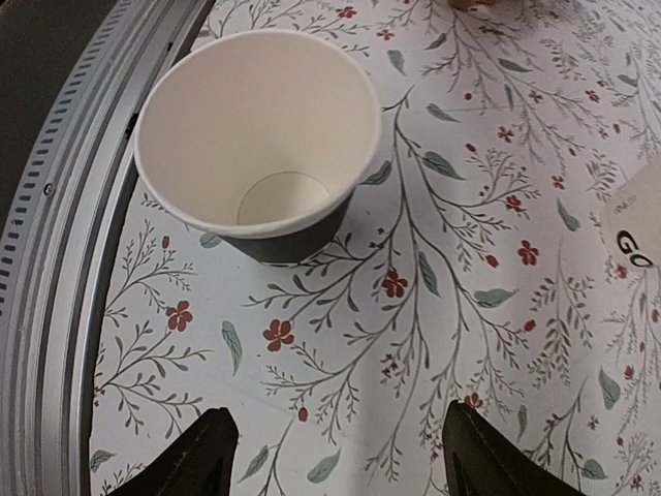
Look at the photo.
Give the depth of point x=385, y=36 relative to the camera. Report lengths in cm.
26.4 centimeters.
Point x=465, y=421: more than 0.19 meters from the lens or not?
No.
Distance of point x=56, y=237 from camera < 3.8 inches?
No.
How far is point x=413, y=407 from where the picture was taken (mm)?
185 millimeters.
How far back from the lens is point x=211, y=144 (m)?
0.152 meters.
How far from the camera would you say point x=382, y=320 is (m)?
0.199 meters.
